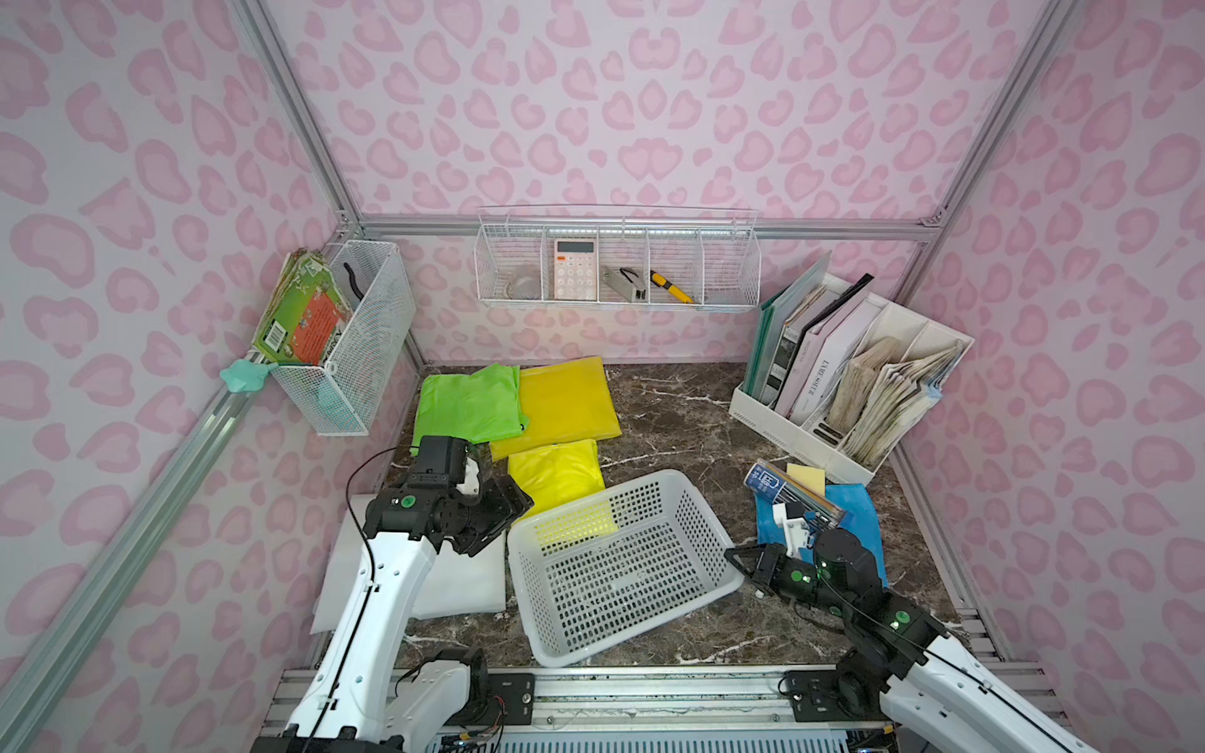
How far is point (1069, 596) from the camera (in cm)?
72.7
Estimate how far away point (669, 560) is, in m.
0.878
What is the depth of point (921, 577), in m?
0.873
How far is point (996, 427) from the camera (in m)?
0.863
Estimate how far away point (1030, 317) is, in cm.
79.2
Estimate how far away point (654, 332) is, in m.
1.199
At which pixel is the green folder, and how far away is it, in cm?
(775, 309), 88.2 cm
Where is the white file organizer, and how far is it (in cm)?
(829, 357), 90.7 cm
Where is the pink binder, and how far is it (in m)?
(829, 348), 0.903 m
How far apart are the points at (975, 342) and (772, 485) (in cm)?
46.4
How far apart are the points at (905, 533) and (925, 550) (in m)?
0.044
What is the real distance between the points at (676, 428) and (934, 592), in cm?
57.9
